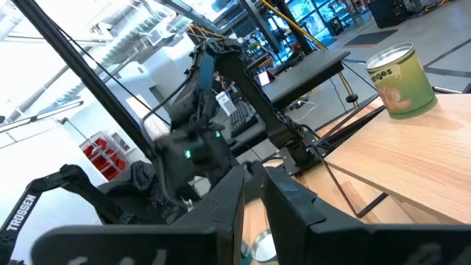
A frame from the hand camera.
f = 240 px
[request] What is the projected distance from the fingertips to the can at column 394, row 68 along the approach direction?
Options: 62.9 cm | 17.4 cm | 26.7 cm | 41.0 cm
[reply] 26.7 cm
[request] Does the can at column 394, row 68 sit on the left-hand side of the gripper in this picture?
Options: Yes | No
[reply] No
